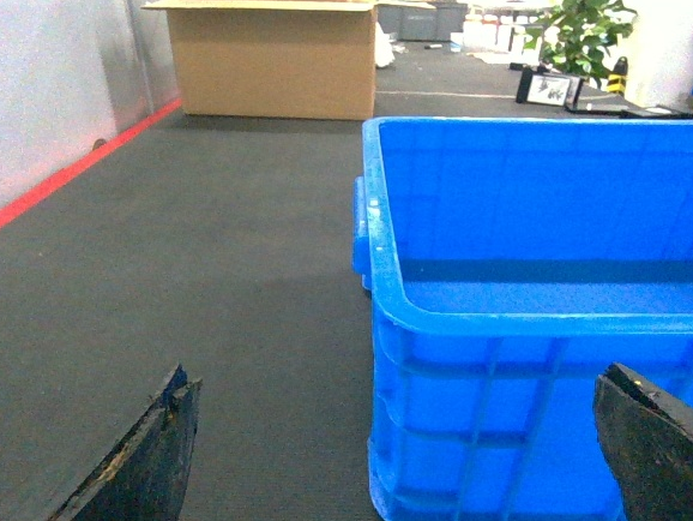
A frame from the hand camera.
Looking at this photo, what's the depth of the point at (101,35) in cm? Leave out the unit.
96.1
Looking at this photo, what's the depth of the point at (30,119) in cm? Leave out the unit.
78.3
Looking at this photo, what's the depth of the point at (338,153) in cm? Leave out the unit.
94.6
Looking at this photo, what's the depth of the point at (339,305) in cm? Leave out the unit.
49.6
